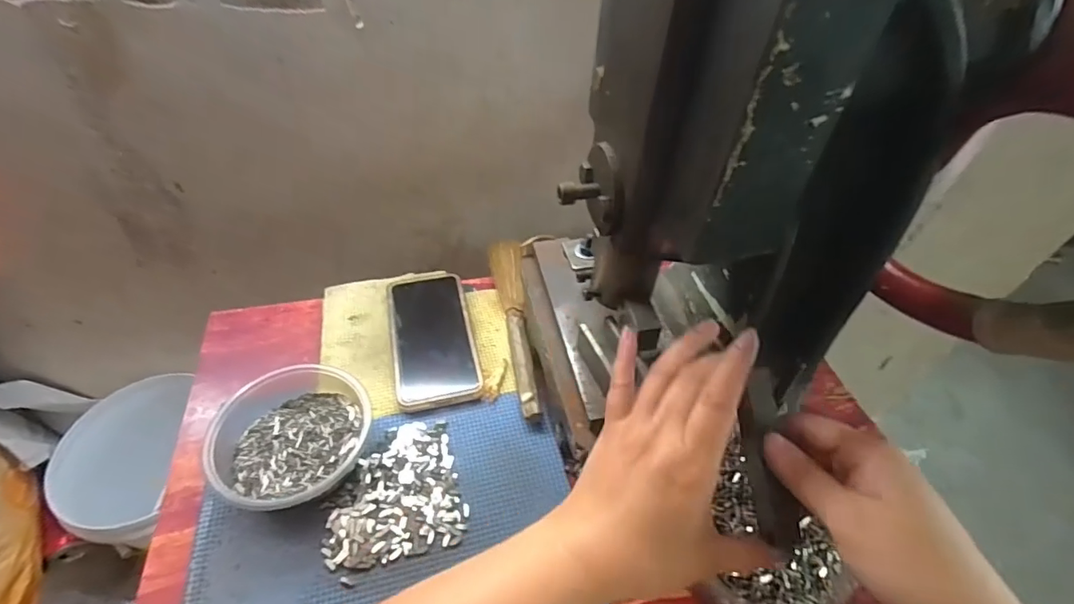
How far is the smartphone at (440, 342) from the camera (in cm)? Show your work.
Edges: (417, 275), (444, 406)
Actual size across the line of sight: about 12.9 cm
Apparent size = sqrt((444 - 417)^2 + (406 - 275)^2) = 134 px
Focal length: about 500 px
Depth = focal length * actual size / apparent size = 500 * 12.9 / 134 = 48.1 cm
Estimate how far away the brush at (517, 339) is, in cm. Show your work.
Edges: (503, 241), (526, 420)
Actual size across the line of sight: about 17.9 cm
Apparent size = sqrt((526 - 503)^2 + (420 - 241)^2) = 180 px
Depth = focal length * actual size / apparent size = 500 * 17.9 / 180 = 49.7 cm
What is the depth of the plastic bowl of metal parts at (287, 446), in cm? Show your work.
Edges: (206, 436), (368, 435)
Actual size across the line of sight: about 12.6 cm
Apparent size = sqrt((368 - 206)^2 + (436 - 435)^2) = 162 px
Depth = focal length * actual size / apparent size = 500 * 12.6 / 162 = 38.9 cm
